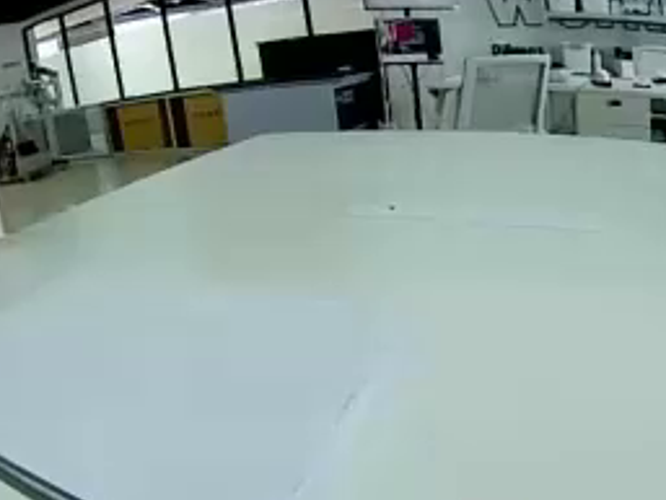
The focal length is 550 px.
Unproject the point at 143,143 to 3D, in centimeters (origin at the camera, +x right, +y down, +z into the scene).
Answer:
(-206.1, -121.3, 575.0)

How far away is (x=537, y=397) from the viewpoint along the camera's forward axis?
10.87 inches

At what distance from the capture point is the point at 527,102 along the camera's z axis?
204.0 centimetres

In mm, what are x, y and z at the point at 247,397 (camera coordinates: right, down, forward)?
(-42, 75, 267)

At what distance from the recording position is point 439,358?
321 millimetres

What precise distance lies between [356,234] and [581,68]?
4.598 meters

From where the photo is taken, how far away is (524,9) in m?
4.628

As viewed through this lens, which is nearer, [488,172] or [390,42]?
[488,172]

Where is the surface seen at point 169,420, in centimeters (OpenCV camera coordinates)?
(-7.7, 8.4, 24.8)

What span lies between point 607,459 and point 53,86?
20.728 ft

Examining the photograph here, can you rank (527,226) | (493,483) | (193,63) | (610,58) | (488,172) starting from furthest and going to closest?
(193,63), (610,58), (488,172), (527,226), (493,483)

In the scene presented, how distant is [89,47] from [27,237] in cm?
577.9

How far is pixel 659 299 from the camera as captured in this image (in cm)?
36.9

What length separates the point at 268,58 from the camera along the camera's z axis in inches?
225.14

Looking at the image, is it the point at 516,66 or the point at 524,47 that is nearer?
the point at 516,66

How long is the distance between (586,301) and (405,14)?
3033 mm

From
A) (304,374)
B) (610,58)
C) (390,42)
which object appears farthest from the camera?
(610,58)

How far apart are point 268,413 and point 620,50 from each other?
17.343 ft

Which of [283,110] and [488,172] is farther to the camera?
[283,110]

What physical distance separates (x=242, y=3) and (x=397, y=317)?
5951mm

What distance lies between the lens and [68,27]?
17.586 feet

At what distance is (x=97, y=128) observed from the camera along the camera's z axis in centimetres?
565.7

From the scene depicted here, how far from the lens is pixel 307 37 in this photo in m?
5.562
